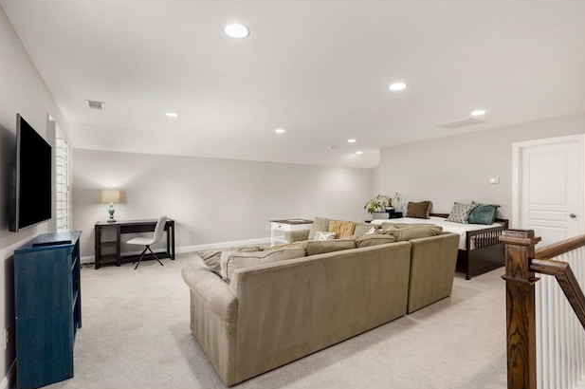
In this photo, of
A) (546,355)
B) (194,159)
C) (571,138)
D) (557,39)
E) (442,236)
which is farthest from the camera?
(194,159)

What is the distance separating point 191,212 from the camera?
6165 mm

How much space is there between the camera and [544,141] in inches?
179

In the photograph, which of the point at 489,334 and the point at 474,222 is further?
the point at 474,222

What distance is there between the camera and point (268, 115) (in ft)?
13.5

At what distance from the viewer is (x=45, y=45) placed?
220 cm

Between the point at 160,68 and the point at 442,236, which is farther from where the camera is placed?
the point at 442,236

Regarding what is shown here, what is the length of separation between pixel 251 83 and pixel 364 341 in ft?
8.64

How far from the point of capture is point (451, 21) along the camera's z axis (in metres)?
1.90

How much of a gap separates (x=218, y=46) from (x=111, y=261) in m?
4.54

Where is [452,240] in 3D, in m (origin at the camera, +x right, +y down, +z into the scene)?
(1.88, 0.54, 3.39)

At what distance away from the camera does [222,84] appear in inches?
118

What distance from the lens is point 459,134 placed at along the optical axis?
5540 mm

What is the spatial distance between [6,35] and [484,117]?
17.3 feet

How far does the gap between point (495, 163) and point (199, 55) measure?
5.18 metres

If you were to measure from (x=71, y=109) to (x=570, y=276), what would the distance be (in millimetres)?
5045

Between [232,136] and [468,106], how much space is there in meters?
3.85

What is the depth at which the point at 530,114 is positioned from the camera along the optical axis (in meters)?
4.19

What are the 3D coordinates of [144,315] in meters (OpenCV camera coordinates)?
(-1.54, 1.26, 3.04)

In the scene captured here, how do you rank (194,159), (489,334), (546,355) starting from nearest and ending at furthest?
(546,355), (489,334), (194,159)

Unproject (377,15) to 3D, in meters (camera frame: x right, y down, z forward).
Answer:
(0.54, -1.13, 1.83)

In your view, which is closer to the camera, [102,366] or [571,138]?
[102,366]

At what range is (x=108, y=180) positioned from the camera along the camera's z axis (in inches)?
211
